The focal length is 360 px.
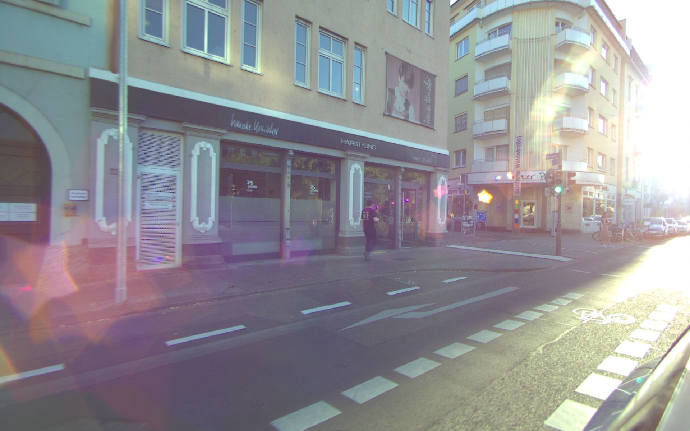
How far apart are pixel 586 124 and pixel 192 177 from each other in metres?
28.8

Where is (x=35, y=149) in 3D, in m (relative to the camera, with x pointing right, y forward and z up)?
(-5.67, 6.63, 1.10)

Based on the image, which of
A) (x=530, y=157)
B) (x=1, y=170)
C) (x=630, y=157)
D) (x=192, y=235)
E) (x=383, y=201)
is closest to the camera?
(x=1, y=170)

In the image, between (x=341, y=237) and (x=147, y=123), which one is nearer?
(x=147, y=123)

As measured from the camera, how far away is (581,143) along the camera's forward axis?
27672mm

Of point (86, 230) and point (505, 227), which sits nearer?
point (86, 230)

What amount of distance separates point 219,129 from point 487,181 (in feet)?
75.3

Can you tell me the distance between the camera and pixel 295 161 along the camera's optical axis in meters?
12.2

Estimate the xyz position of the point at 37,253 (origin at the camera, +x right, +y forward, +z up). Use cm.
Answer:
(-567, 668, -77)

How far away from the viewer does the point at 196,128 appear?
820 cm

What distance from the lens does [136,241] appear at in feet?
25.2

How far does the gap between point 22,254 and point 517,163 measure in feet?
79.0

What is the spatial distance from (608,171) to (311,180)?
102ft

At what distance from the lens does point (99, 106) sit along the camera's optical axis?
6.88 m

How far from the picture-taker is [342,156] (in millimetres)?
11416

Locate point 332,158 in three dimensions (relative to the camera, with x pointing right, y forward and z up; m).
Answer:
(-0.25, 11.33, 1.60)

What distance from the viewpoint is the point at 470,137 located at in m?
30.1

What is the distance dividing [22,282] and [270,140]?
581 centimetres

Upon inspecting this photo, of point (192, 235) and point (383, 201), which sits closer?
point (192, 235)

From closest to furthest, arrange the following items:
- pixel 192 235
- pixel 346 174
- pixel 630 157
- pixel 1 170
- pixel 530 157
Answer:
pixel 1 170 < pixel 192 235 < pixel 346 174 < pixel 530 157 < pixel 630 157

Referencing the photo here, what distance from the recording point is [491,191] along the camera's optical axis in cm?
3004

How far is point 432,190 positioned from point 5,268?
13.1 m

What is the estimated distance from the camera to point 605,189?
103ft
